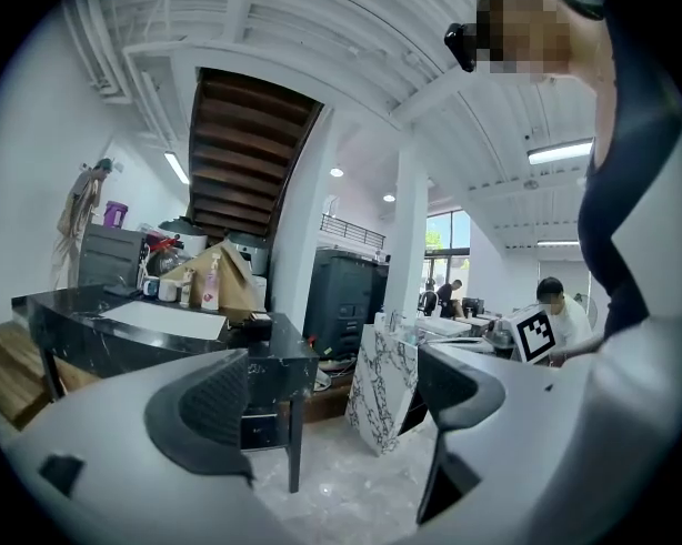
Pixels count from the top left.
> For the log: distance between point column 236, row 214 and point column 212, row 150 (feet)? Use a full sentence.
The estimated distance from point column 212, row 150 to point column 236, row 214 is 3.1 ft.
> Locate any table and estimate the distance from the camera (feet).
column 187, row 345, 1.0 ft
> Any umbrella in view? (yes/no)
no
